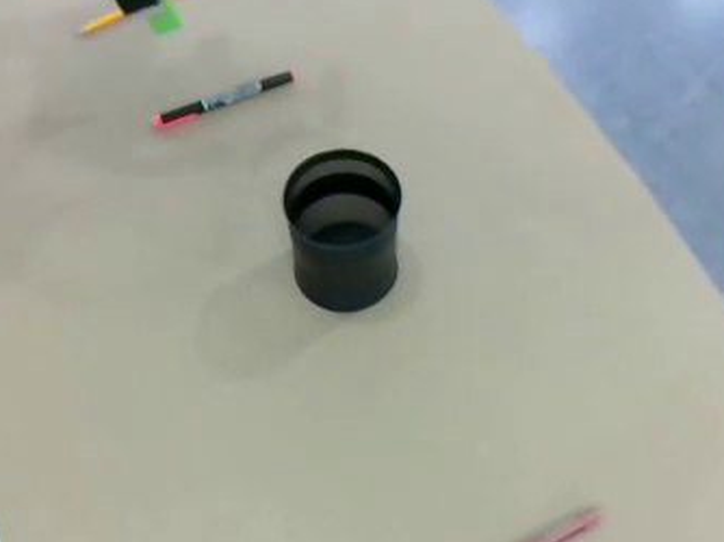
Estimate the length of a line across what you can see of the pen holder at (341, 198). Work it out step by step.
Actual size: about 12.1 cm
Edges: (342, 150), (342, 311)
Apparent size = 311 - 150 = 161 px
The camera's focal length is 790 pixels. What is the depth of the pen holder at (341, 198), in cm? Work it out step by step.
Depth = focal length * actual size / apparent size = 790 * 12.1 / 161 = 59.4 cm
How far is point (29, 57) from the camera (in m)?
0.736
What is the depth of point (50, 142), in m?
0.691
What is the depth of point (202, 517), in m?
0.558
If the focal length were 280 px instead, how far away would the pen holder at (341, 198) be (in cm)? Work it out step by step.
Depth = focal length * actual size / apparent size = 280 * 12.1 / 161 = 21.0 cm
